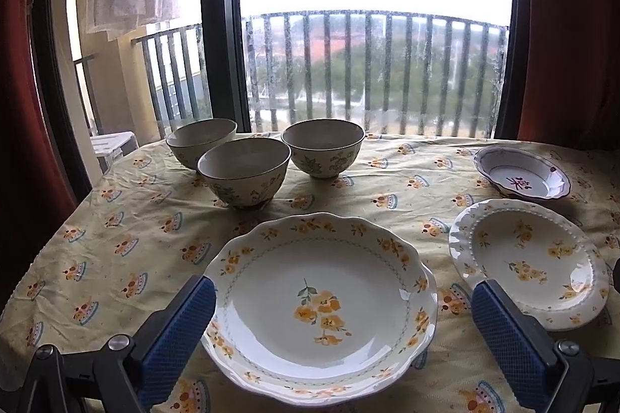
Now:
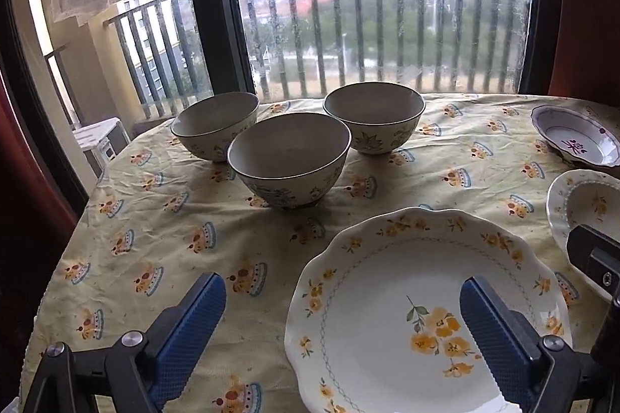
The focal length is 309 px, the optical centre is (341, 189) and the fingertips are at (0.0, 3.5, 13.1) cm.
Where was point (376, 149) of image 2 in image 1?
[317, 171]
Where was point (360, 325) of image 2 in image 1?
[260, 292]
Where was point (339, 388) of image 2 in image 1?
[227, 328]
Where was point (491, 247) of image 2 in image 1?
[385, 251]
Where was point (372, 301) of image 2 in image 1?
[276, 277]
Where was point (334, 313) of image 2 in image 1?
[243, 279]
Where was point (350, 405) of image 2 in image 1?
[230, 341]
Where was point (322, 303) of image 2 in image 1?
[235, 270]
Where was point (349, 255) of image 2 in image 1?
[266, 241]
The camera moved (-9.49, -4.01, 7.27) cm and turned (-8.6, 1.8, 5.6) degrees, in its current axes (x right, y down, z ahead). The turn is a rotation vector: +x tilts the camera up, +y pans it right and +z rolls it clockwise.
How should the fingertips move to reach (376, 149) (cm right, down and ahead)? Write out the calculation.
Same point in image 1: (317, 171)
Lens distortion: small
Without the rotation = (317, 171) rotated by (8.6, -1.8, -5.6) degrees = (303, 127)
Parallax in x = 303 - 376 = -73 px
Pixels from centre = 303 - 341 = -38 px
Depth = (focal length * move right - pixels from centre * move ahead) / parallax = (309 * (-9.49) - (-38) * 7.27) / (-73) = (-2932.41 - (-276.26)) / (-73) = -2656.15 / (-73) = 36.4 cm
Right of the camera = (x - centre x) * depth / focal length = (376 - 341) * 36.4 / 309 = 4.1 cm
Down from the camera = (y - centre y) * depth / focal length = (149 - 189) * 36.4 / 309 = -4.7 cm
Offset = (right, down, depth) - fingertips = (4.1, -4.7, 36.4) - (0.0, 3.5, 13.1) = (4.1, -8.2, 23.3) cm
Between the fingers? no
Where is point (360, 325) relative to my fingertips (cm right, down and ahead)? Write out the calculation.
Same point in image 1: (260, 292)
Lens distortion: too large to triangulate
Estimated depth ~ 22.2 cm
Right of the camera ~ 1.5 cm
Down from the camera ~ 10.5 cm
Offset = (right, down, depth) - fingertips = (1.5, 10.5, 22.2) - (0.0, 3.5, 13.1) = (1.5, 7.0, 9.1) cm
Between the fingers? no
